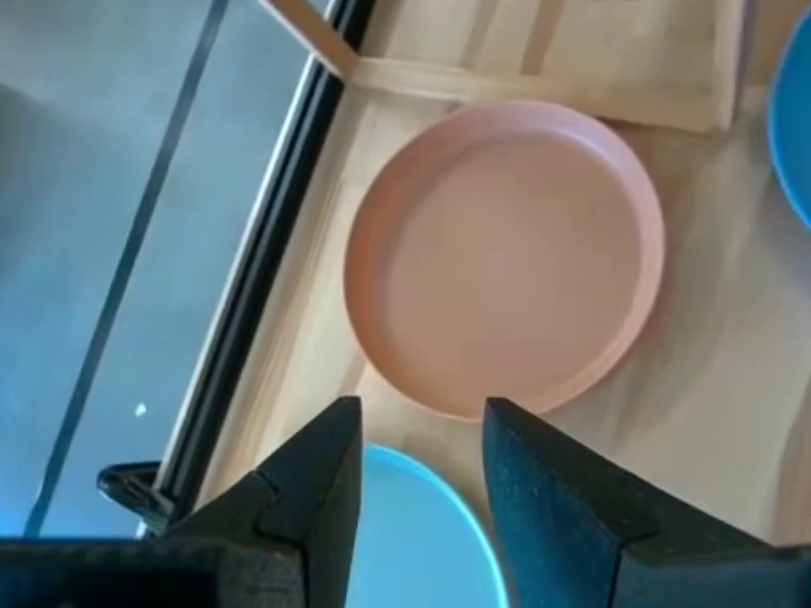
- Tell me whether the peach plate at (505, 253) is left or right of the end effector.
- From what I can see, right.
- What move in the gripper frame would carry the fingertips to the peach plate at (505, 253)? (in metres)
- Measured from the fingertips in gripper coordinates, the peach plate at (505, 253) lies 0.065 m to the right, 0.025 m down and 0.244 m forward.
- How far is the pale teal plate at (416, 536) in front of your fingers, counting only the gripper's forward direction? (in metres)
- Something like 0.182 m.
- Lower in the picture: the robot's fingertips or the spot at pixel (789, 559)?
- The spot at pixel (789, 559) is lower in the picture.
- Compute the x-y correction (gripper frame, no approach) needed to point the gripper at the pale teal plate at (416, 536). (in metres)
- It's 0.013 m to the right and 0.178 m down in the gripper's frame.
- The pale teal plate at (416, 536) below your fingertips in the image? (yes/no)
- Yes.
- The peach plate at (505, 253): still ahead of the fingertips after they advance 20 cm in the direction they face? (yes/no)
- Yes.
